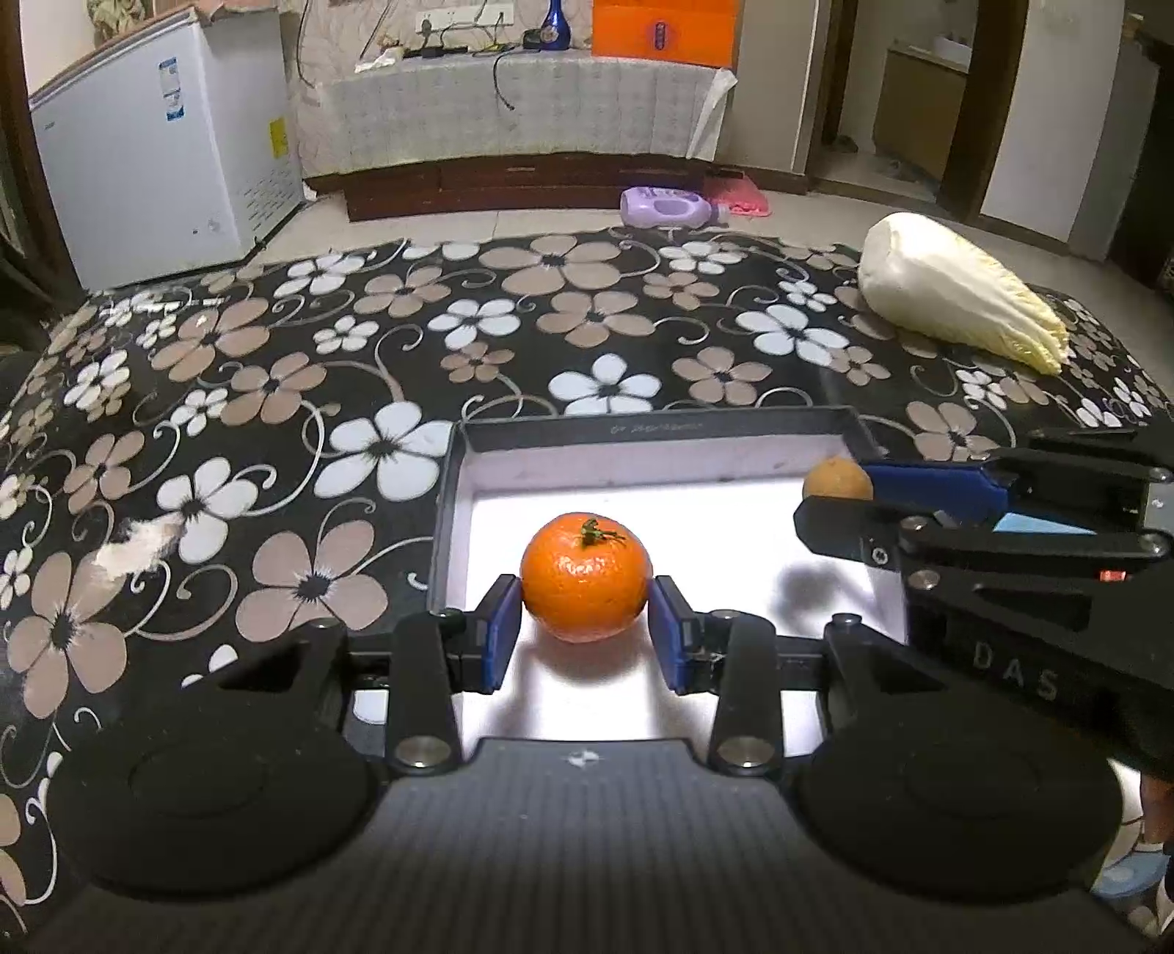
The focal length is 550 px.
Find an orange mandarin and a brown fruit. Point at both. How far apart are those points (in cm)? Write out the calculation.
Orange mandarin: pixel (585, 577), depth ≈ 14.9 cm
Brown fruit: pixel (837, 479), depth ≈ 16.0 cm
Difference in the image plane ≈ 8.3 cm
Depth difference = 16.0 − 14.9 = 1.1 cm
Total distance = √(difference in the image plane² + depth difference²) = √(8.3² + 1.1²) = 8.4 cm
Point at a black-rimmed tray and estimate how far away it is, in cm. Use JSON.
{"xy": [661, 428], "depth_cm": 22.3}
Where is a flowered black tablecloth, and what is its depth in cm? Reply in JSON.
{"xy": [294, 382], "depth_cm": 29.8}
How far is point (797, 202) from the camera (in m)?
1.858
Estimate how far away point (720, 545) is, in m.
0.225
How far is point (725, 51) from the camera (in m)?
1.221
